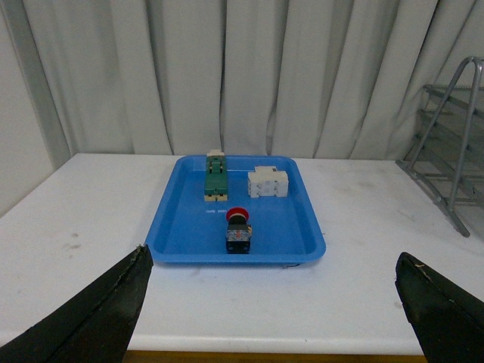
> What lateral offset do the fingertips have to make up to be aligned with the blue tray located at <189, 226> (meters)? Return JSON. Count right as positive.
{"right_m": -0.099}
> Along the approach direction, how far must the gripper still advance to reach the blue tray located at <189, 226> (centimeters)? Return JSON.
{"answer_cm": 34.1}
